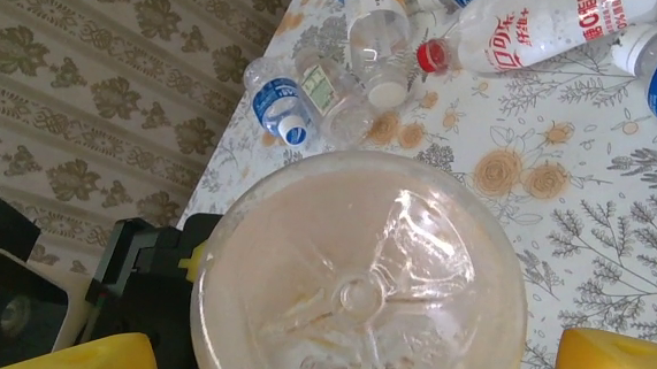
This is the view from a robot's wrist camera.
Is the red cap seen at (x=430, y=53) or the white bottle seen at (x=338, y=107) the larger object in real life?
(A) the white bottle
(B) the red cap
(A) the white bottle
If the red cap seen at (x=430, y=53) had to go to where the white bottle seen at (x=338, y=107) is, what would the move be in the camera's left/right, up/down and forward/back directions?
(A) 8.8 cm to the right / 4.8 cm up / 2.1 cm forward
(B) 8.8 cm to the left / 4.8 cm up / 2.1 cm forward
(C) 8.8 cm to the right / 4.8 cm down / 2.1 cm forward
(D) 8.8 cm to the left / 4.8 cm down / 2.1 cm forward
(D) 8.8 cm to the left / 4.8 cm down / 2.1 cm forward
